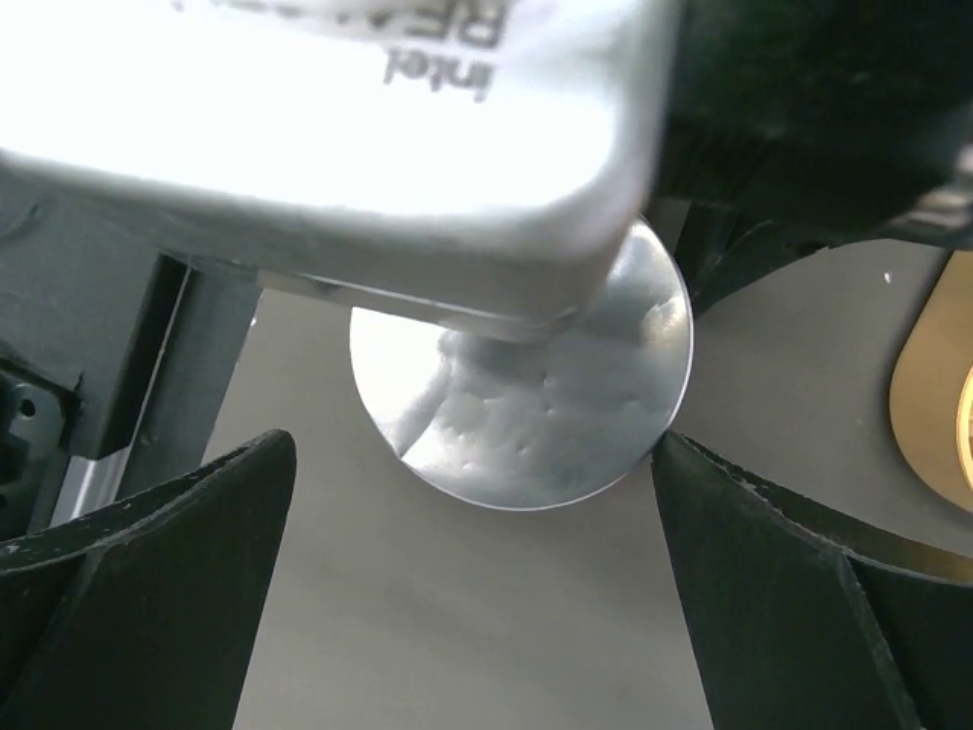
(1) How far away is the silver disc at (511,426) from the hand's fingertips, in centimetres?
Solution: About 1.3 centimetres.
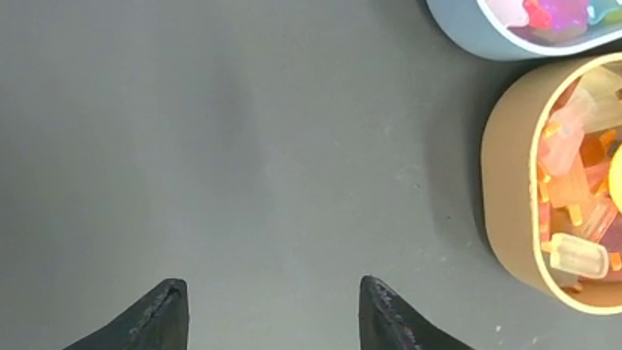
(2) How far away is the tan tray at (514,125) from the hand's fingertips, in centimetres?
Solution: About 13.5 centimetres.
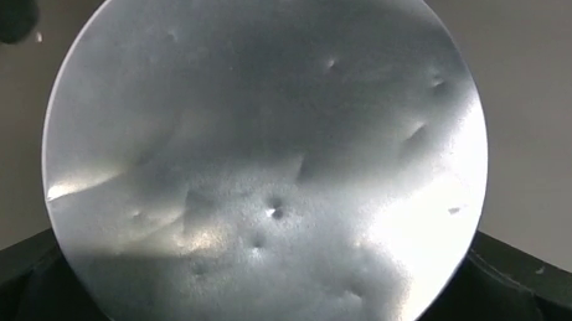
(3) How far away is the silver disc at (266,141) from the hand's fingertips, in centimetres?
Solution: About 6.8 centimetres.
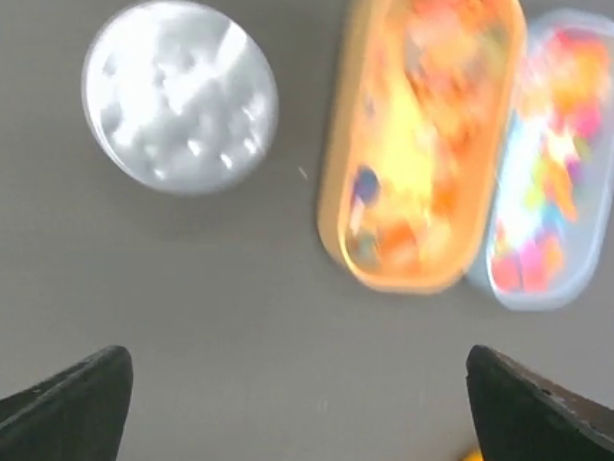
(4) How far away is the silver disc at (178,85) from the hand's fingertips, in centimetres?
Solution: About 15.4 centimetres.
